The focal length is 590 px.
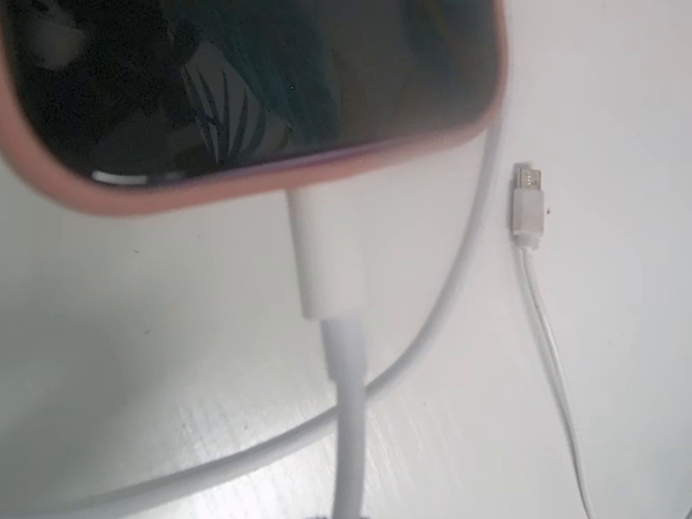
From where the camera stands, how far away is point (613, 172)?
0.227 m

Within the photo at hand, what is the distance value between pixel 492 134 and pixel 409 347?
0.073m

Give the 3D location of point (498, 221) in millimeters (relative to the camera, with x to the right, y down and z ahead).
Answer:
(51, -13, 198)

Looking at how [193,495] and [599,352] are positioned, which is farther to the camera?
[599,352]

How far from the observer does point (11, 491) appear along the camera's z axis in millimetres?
129

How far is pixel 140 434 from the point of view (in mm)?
142

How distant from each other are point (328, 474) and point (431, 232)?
0.073m

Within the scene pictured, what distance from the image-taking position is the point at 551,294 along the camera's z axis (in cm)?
21.0

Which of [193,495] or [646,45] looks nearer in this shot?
[193,495]

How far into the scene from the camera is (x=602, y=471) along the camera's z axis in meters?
0.220

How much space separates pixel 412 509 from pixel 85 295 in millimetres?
109

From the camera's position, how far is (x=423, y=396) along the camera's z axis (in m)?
0.182

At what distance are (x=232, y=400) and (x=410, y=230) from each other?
0.230 ft

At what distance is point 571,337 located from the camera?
0.213m

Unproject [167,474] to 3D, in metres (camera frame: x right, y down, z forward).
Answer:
(-0.043, 0.048, 0.145)

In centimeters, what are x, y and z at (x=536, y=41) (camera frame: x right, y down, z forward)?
(6.9, -7.4, 20.8)

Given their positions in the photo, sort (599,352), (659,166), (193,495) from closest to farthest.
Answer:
(193,495)
(599,352)
(659,166)

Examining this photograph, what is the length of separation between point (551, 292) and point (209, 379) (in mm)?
123

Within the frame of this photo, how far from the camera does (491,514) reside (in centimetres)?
19.4

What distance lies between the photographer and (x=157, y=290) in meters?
0.144

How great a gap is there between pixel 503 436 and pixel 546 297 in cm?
4.7

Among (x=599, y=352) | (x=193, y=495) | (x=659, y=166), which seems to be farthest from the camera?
(x=659, y=166)
